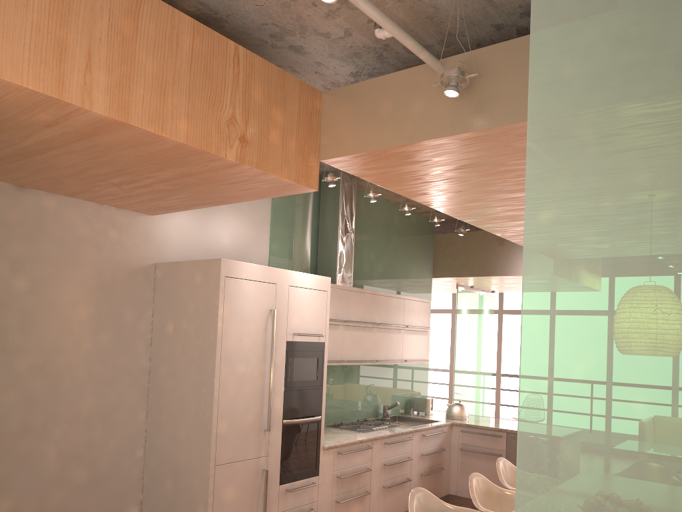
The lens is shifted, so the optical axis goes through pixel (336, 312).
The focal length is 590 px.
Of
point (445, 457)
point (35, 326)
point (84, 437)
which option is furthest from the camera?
point (445, 457)

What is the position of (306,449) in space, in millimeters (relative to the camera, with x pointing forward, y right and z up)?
(4637, -238, -1076)

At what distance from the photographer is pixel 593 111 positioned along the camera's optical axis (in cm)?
145

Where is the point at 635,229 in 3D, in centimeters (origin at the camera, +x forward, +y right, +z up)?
(138, 70, 20)

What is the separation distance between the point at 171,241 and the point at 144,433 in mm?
1435

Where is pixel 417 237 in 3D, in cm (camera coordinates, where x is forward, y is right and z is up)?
(738, 102, 95)

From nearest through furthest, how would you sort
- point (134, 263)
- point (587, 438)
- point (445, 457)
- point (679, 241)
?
point (679, 241), point (587, 438), point (134, 263), point (445, 457)

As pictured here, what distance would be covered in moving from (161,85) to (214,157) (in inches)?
16.2

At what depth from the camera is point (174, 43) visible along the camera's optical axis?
2578mm

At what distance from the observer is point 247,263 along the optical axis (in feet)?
13.5

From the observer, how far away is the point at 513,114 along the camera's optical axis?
268cm

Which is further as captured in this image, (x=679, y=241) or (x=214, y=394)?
(x=214, y=394)

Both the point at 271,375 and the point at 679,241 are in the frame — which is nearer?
the point at 679,241

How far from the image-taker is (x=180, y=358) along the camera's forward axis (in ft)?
13.5

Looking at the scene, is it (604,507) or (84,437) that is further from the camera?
(84,437)

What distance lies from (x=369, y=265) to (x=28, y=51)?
471 centimetres

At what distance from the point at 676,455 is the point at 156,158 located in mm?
2504

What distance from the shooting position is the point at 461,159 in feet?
10.6

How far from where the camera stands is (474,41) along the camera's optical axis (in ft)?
10.3

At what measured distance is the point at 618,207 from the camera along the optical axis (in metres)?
1.41

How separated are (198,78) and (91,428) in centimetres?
247

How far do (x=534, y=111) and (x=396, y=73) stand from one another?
172cm

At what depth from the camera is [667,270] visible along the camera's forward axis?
1.33 m
